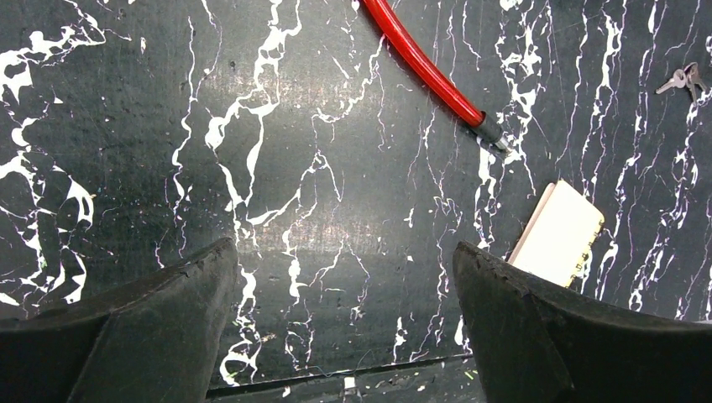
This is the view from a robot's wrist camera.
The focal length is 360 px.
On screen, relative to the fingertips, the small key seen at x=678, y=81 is higher.
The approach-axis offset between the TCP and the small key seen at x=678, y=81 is 26.3cm.
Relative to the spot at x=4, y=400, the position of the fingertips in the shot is higher.
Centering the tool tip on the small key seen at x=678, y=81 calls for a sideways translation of 35.3cm to the right.
